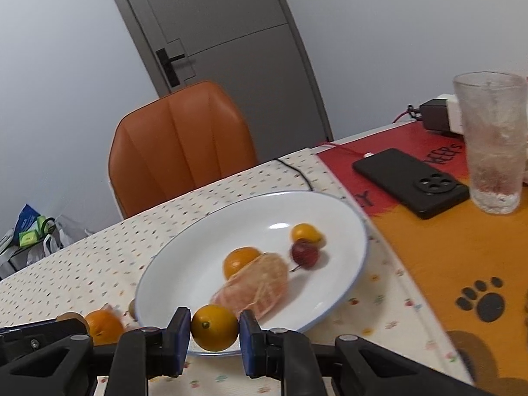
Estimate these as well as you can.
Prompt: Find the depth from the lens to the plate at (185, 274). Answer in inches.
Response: Roughly 13.0 inches from the viewpoint.

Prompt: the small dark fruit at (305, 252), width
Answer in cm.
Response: Best guess: 2.6 centimetres.

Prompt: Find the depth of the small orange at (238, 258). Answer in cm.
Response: 27.3 centimetres or so.

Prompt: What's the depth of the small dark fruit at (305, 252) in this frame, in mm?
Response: It's 267 millimetres away.

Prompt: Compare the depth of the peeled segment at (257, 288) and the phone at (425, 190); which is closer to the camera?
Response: The peeled segment, by the look of it.

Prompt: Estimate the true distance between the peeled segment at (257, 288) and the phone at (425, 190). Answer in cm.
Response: My estimate is 21.3 centimetres.

